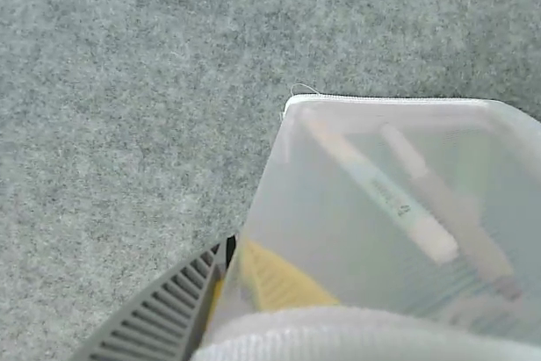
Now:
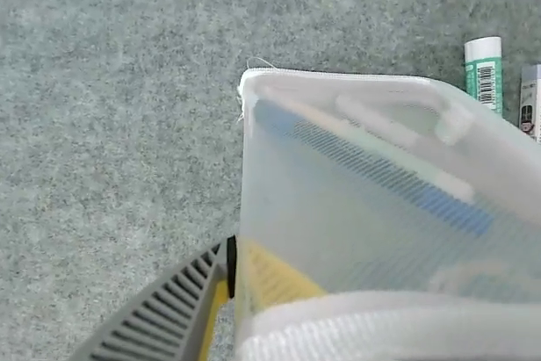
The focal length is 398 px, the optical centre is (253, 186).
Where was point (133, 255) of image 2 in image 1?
[175, 217]
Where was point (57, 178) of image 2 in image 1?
[125, 119]
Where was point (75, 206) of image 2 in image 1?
[135, 152]
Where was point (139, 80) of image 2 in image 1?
[238, 50]
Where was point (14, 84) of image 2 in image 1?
[114, 13]
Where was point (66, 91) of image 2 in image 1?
[163, 37]
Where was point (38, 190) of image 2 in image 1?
[102, 124]
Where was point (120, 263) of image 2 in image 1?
[160, 221]
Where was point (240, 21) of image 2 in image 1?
[354, 27]
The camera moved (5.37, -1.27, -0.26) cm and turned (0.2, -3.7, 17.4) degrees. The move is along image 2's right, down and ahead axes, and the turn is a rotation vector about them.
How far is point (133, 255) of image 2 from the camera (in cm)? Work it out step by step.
Same point in image 1: (175, 217)
Lens distortion: small
With the camera's turn undone = (175, 217) rotated by (-0.2, 3.7, -17.4) degrees = (214, 236)
Disparity in x = 214 - 133 = 81 px
Pixels from centre = 214 - 253 = -39 px
Depth = (focal length * move right - pixels from centre * move ahead) / disparity = (398 * 5.37 - (-39) * (-0.26)) / 81 = (2137.26 - 10.14) / 81 = 2127.12 / 81 = 26.3 cm
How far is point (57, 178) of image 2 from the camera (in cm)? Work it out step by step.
Same point in image 1: (125, 119)
Lens distortion: small
With the camera's turn undone = (125, 119) rotated by (-0.2, 3.7, -17.4) degrees = (139, 158)
Disparity in x = 139 - 57 = 82 px
Pixels from centre = 139 - 253 = -114 px
Depth = (focal length * move right - pixels from centre * move ahead) / disparity = (398 * 5.37 - (-114) * (-0.26)) / 82 = (2137.26 - 29.64) / 82 = 2107.62 / 82 = 25.7 cm
